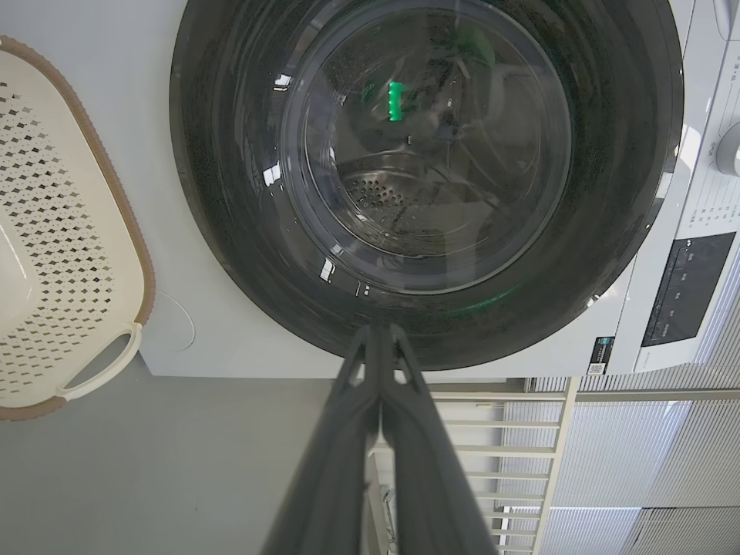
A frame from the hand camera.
In the depth comparison of the point at <690, 72> and the point at <321, 217>, the closer one is the point at <690, 72>.
The point at <491, 76> appears at a camera distance of 14 in.
The depth of the point at <129, 535> is 21 in.
Between the point at <504, 312> and the point at <418, 102>, the distance is 9 in.
The distance between the lens and the point at <418, 102> is 15 in.
